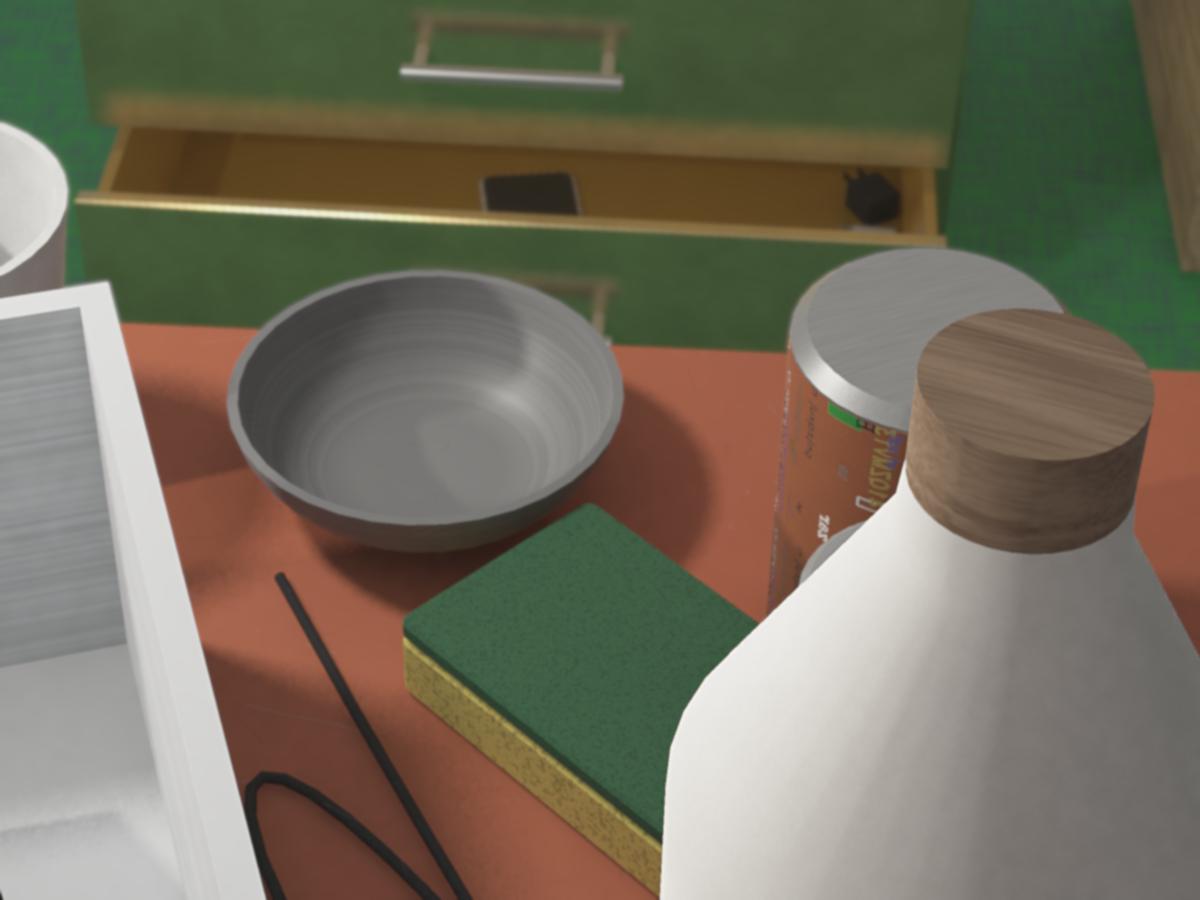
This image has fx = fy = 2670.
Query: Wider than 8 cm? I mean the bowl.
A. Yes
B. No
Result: A.
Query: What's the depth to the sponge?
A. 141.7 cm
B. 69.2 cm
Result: B.
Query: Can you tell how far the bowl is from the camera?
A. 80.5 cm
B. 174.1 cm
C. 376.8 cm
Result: A.
